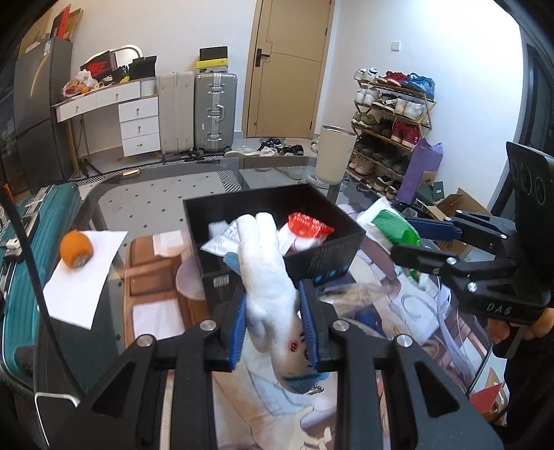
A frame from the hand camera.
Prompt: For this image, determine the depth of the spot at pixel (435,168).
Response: 113.6 centimetres

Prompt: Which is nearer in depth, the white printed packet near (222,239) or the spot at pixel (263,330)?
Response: the spot at pixel (263,330)

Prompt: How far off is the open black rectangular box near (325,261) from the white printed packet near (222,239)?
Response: 11.1 centimetres

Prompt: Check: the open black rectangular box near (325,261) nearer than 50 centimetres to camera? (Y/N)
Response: Y

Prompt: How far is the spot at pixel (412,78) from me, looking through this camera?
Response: 97.2 centimetres

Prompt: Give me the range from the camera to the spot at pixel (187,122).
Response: 146.7 centimetres

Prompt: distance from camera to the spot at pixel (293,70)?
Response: 186.0 centimetres

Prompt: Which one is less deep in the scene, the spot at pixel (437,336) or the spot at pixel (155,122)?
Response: the spot at pixel (437,336)

